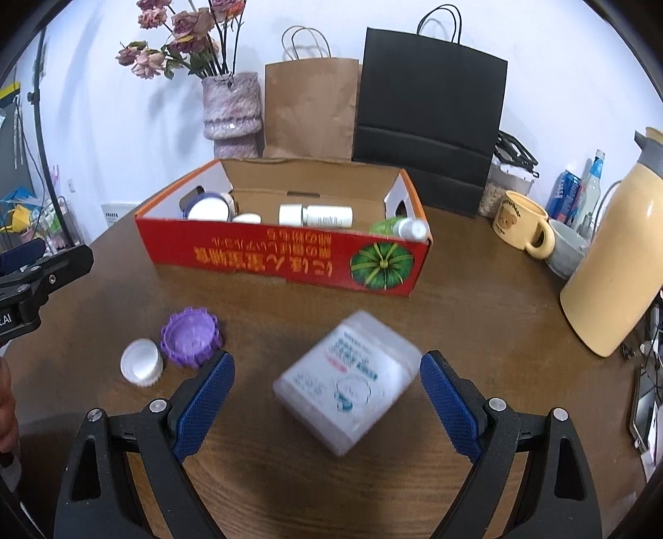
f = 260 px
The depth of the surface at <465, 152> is 35.7 cm.
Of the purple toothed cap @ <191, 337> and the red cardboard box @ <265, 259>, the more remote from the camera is the red cardboard box.
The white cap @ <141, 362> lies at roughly 16.3 cm from the camera.
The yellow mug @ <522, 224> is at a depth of 33.0 cm.
